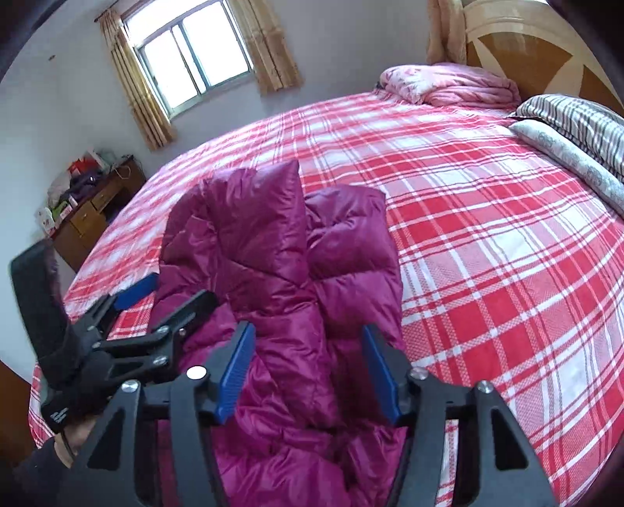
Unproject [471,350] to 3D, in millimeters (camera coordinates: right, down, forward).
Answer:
(133, 67, 148)

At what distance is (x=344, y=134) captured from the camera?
54.9 centimetres

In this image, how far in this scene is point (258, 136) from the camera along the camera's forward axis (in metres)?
0.824

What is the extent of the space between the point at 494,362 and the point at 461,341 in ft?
0.120

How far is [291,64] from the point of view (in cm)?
139.9

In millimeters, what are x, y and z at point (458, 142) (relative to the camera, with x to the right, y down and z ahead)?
(320, -257, 373)

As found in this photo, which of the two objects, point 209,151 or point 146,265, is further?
point 209,151

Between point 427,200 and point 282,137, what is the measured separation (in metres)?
0.583

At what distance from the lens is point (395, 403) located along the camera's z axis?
0.215 feet

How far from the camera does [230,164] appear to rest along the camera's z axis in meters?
0.666

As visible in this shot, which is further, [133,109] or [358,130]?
[133,109]

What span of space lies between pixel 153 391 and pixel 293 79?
2.108 metres

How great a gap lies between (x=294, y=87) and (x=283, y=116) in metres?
0.978

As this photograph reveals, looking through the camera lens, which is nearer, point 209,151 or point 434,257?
point 434,257

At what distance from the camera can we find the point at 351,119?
2.113 feet

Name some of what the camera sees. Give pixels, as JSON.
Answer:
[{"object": "puffy jacket", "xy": [280, 250]}]

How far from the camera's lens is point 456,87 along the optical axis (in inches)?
20.37

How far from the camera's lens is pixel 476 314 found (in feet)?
0.543
